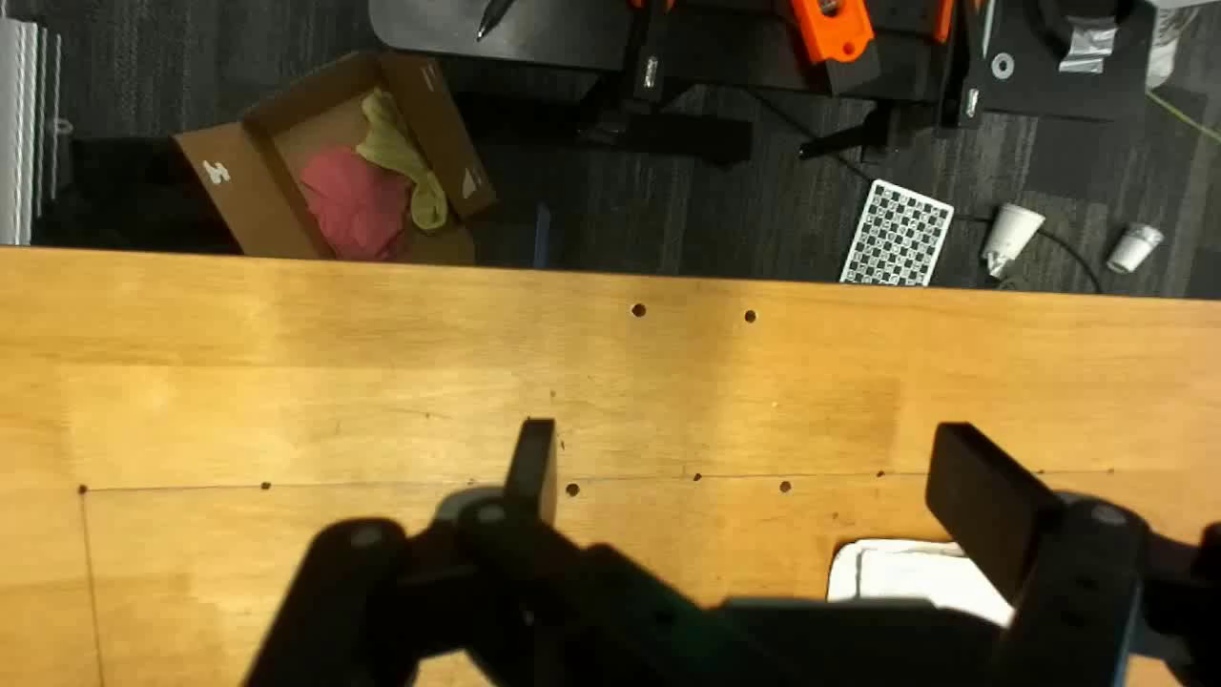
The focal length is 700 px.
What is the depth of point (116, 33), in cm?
116.6
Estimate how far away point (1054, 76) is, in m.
0.60
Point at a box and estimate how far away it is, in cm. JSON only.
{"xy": [252, 154], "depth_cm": 105.3}
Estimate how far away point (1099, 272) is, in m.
1.62
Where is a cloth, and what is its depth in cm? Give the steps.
Pixel: (387, 149)
Edges: (362, 101), (433, 231)
Span in pixels = √((433 − 362)² + (231 − 101)²) = 148 px
True span ≈ 24.9 cm
Depth = focal length × true span ÷ span in pixels = 700 × 24.9 ÷ 148 = 117.8 cm
